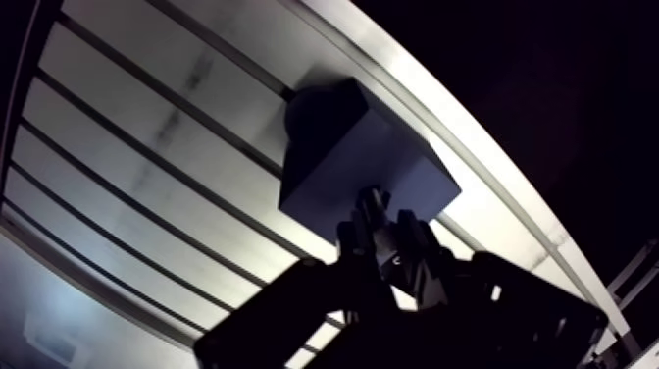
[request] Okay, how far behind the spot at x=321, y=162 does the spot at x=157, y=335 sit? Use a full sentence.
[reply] Relative to the spot at x=321, y=162, the spot at x=157, y=335 is further back by 15.9 centimetres.
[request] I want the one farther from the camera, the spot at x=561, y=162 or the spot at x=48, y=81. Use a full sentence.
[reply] Given the spot at x=561, y=162 and the spot at x=48, y=81, the farther one from the lens is the spot at x=561, y=162.
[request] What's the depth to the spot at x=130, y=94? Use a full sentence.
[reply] The distance from the camera to the spot at x=130, y=94 is 24.1 centimetres.
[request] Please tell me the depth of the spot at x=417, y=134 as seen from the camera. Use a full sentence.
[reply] The spot at x=417, y=134 has a depth from the camera of 24.4 centimetres.
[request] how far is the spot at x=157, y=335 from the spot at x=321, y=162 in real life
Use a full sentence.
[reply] The vector from the spot at x=321, y=162 to the spot at x=157, y=335 has a length of 28.7 centimetres.
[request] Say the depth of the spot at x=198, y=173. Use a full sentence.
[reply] Relative to the camera, the spot at x=198, y=173 sits at a depth of 27.3 centimetres.
